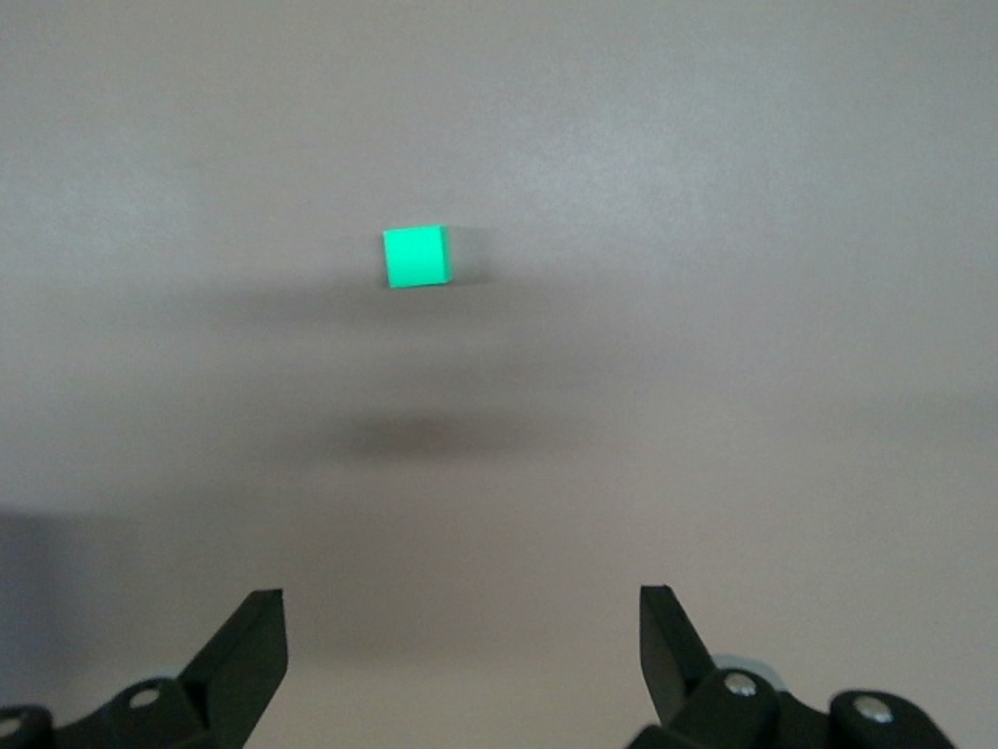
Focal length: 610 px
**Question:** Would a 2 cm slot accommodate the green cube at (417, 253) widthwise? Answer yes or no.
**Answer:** no

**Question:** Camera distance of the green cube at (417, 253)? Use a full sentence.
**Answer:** The range from the camera to the green cube at (417, 253) is 36.7 cm.

